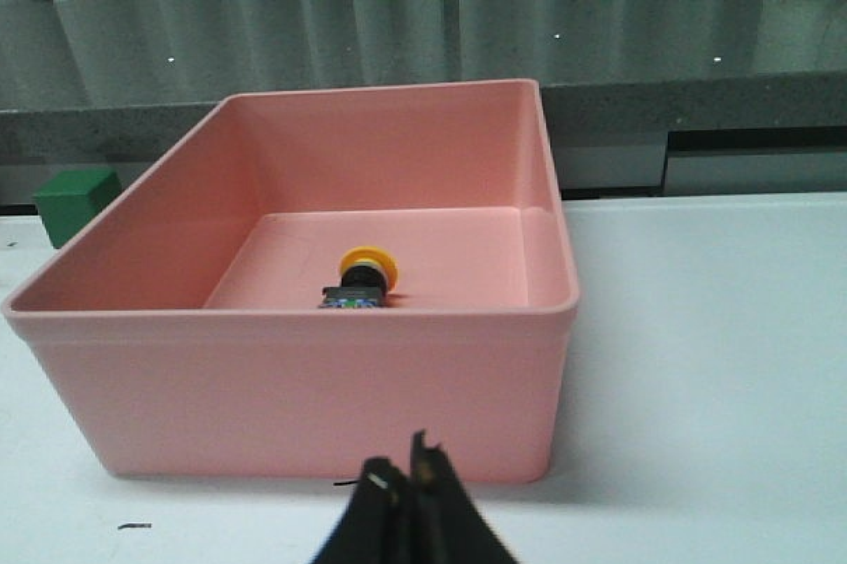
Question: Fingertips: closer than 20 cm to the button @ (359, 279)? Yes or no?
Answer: no

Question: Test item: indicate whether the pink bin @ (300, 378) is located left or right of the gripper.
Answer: left

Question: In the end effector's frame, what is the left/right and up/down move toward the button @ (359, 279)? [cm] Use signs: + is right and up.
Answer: -2.7, -5.5

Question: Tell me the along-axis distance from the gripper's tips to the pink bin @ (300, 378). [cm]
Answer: 16.6

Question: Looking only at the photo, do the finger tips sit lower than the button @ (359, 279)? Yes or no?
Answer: yes

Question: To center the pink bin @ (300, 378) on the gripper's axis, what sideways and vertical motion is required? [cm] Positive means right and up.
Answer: -4.4, -5.5

